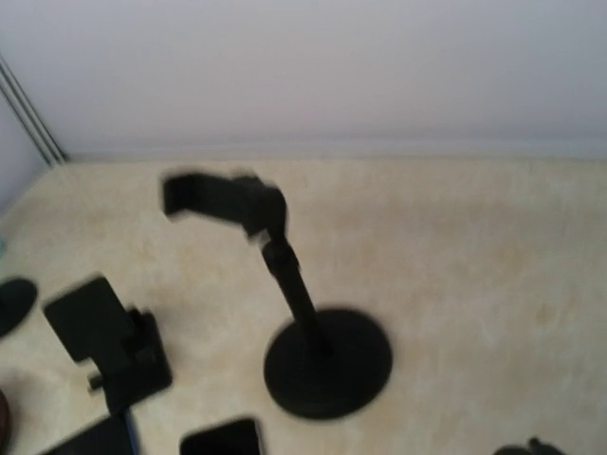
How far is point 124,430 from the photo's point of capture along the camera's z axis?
0.405 metres

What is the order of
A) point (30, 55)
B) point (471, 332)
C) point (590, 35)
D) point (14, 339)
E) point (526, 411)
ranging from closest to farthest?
point (526, 411)
point (471, 332)
point (590, 35)
point (14, 339)
point (30, 55)

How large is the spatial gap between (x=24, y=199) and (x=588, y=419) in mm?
952

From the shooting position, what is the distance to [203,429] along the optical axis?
0.390 m

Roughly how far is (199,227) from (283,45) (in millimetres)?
260

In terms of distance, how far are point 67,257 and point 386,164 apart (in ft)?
1.537

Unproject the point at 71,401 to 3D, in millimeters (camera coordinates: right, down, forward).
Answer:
(-236, 180, 459)

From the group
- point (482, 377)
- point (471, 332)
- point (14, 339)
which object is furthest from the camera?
point (14, 339)

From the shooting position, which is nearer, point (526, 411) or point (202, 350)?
point (526, 411)

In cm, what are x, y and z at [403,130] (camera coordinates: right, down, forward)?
(13.9, -12.9, 62.6)

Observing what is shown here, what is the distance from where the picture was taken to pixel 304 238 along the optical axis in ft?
1.801

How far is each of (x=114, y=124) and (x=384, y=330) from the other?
0.659 m

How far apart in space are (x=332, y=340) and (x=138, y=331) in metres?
0.186

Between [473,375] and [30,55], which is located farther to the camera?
[30,55]

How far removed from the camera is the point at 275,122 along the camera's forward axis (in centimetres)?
70.2

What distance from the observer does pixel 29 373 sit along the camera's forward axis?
1.663 feet

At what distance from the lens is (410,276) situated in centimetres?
46.3

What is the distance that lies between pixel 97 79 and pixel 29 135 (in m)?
0.279

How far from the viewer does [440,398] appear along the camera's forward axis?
359mm

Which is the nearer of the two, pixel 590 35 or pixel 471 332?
pixel 471 332

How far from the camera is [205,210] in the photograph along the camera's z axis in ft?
0.920

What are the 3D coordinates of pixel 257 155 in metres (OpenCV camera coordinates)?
(-0.062, -0.108, 0.721)

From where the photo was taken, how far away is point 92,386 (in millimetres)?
427
